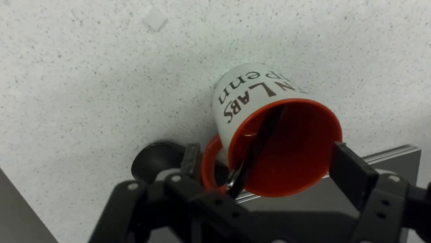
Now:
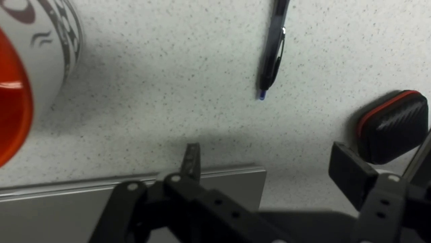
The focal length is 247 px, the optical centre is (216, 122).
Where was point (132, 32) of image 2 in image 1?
[314, 78]
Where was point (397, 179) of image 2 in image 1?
on the gripper
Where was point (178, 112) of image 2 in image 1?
[344, 121]
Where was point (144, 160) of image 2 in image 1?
hidden
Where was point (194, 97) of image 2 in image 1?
[354, 108]
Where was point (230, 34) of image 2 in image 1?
[378, 58]
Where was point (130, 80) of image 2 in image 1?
hidden
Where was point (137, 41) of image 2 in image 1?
[316, 82]
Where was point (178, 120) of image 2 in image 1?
[344, 126]
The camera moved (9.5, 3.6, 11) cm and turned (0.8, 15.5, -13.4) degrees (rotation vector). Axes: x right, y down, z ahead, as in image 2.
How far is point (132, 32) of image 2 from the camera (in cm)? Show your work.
In image 1: (314, 78)
Lens distortion: small
With the camera's turn undone = (314, 78) rotated by (-0.8, -15.5, 13.4) degrees = (249, 99)
Shift in x = 249 − 132 = 117 px
Pixels from centre = 249 − 216 = 33 px
Depth = (focal length × move right − pixels from centre × move ahead) / shift = (247 × 9.5 − 33 × 11) / 117 = (2346.5 − 363) / 117 = 1983.5 / 117 = 17.0 cm
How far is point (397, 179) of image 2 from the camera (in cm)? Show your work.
In image 1: it moves with the camera, so can't triangulate
Estimated depth ≈ 11.4 cm
